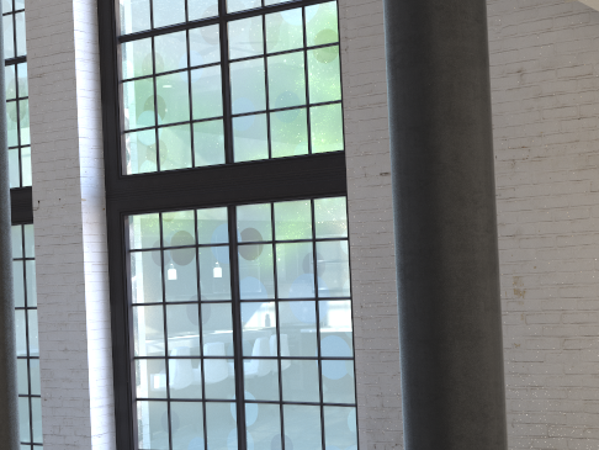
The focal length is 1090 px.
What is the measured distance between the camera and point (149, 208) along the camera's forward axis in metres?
8.65

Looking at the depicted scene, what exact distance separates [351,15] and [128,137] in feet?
8.00

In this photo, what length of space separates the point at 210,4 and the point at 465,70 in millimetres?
3522

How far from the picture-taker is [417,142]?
5345 mm

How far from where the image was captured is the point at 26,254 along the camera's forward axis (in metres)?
9.55

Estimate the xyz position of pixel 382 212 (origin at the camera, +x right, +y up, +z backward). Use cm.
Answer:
(54, 8, -712)

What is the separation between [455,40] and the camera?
5.33 m

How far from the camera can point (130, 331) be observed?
8789 mm

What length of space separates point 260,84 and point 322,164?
85cm

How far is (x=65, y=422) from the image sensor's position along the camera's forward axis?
8.80 m

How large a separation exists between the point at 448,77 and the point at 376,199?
193cm

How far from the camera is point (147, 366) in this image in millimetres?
8738

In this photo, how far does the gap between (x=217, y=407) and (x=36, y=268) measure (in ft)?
6.37

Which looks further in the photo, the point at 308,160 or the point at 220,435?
the point at 220,435

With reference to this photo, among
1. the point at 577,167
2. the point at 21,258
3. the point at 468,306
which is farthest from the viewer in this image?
the point at 21,258

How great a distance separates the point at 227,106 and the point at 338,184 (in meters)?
1.18

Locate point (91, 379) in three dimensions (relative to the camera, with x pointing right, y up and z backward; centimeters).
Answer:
(-162, -121, -867)

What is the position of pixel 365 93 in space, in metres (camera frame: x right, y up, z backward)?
(0.44, 0.87, -7.20)

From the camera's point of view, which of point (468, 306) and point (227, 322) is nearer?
point (468, 306)

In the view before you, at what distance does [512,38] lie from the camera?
260 inches

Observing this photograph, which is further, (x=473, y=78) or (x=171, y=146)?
(x=171, y=146)

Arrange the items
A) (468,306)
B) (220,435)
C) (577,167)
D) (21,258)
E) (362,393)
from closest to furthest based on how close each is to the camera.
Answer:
(468,306) → (577,167) → (362,393) → (220,435) → (21,258)

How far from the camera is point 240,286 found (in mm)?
8203
